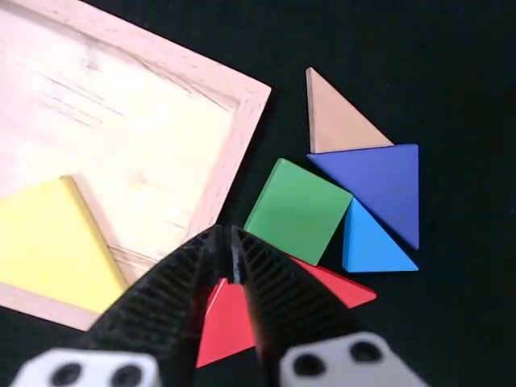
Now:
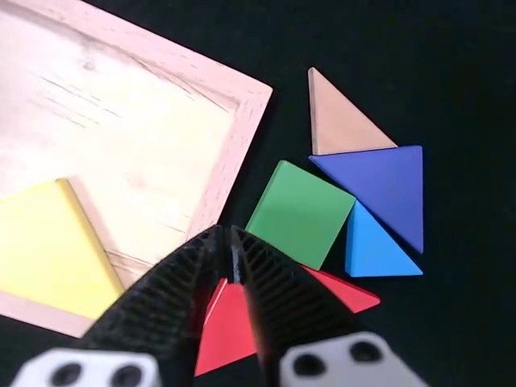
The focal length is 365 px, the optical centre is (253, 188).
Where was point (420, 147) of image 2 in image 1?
[416, 146]
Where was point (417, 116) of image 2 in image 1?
[413, 115]
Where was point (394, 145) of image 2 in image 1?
[391, 144]
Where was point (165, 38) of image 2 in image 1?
[167, 38]
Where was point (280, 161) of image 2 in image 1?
[279, 159]
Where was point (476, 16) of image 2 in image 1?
[472, 16]
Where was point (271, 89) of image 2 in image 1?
[269, 88]
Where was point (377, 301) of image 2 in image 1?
[374, 295]
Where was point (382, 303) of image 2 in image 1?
[379, 298]
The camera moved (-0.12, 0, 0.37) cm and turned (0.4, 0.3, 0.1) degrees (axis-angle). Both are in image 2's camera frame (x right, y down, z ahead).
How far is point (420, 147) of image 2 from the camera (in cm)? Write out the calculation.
Match in image 1: (416, 146)
Lens distortion: small
Corrected for the turn = (416, 146) rotated by (-0.4, -0.3, -0.1) degrees = (414, 148)
Disparity in x = 414 - 420 = -6 px, too small to triangulate
Depth ~ 16.1 cm
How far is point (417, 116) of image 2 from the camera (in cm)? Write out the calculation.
Match in image 1: (413, 115)
Lens distortion: small
Corrected for the turn = (413, 115) rotated by (-0.4, -0.3, -0.1) degrees = (410, 118)
Disparity in x = 410 - 417 = -7 px, too small to triangulate
Depth ~ 16.4 cm
